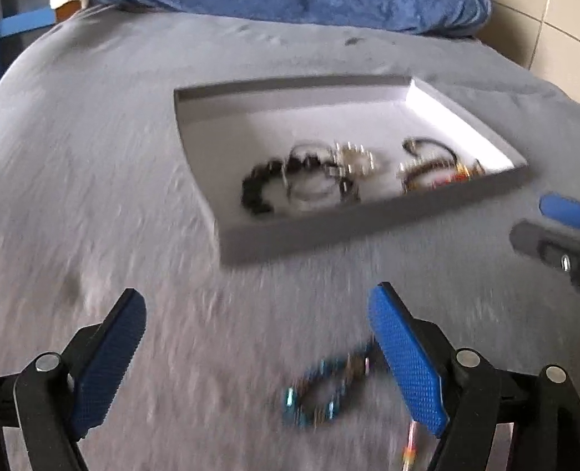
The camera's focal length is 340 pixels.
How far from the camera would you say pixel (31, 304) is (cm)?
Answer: 15.3cm.
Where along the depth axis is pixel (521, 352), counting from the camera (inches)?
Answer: 6.6in.
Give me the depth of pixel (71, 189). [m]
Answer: 0.221m.
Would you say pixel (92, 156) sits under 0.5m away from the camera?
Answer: Yes.
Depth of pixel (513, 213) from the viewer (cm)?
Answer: 26.5cm.
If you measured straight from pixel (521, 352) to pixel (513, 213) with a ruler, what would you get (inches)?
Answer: 5.7in.
